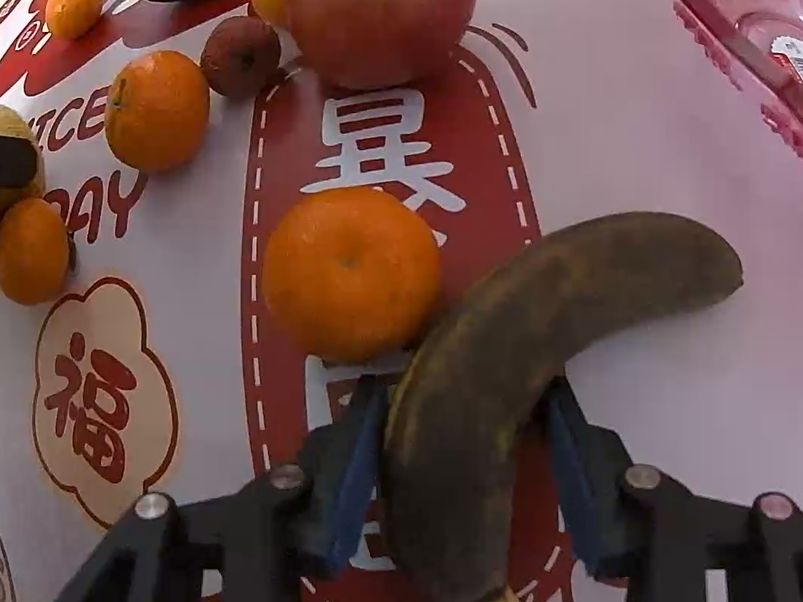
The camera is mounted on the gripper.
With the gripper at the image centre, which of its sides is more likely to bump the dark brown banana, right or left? Right
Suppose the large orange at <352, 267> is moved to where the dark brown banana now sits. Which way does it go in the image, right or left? Right
